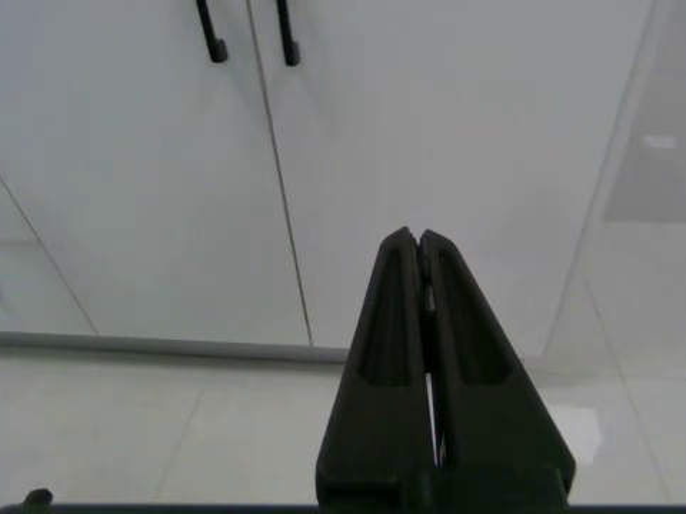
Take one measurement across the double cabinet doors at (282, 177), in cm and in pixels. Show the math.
Real size ≈ 76.1 cm
Opposite edges: (3, 177), (598, 177)
Apparent size = 598 - 3 = 595 px
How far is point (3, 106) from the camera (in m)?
0.55
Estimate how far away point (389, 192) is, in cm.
57.9
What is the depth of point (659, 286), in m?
1.00
